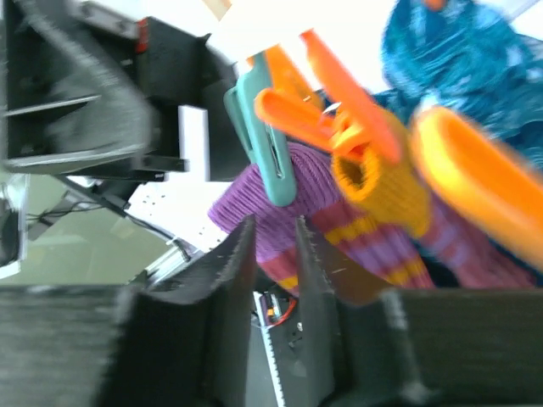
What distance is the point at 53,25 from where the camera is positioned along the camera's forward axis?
0.17 m

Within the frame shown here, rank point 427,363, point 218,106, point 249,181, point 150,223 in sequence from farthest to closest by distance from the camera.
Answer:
point 150,223, point 218,106, point 249,181, point 427,363

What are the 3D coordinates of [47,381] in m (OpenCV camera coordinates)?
(-0.025, 0.019, 0.035)

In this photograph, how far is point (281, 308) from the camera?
1.853 ft

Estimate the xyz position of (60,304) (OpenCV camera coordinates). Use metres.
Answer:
(-0.024, 0.011, 0.037)

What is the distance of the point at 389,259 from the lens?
15.7 centimetres

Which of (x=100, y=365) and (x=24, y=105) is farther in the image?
(x=24, y=105)

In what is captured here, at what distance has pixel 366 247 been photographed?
15.7 cm

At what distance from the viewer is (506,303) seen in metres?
0.04

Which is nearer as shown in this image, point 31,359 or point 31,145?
point 31,359

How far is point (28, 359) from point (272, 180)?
124mm

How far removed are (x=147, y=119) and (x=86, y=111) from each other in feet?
0.13

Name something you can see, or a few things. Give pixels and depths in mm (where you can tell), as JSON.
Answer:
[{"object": "orange clip", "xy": [339, 106]}, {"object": "teal clip", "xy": [270, 165], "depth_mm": 153}]

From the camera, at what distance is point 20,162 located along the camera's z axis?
166 millimetres

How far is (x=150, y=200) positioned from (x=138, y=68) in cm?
33.8

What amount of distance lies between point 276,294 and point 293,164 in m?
0.43

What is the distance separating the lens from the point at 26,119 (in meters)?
0.17

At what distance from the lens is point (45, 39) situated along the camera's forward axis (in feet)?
0.56
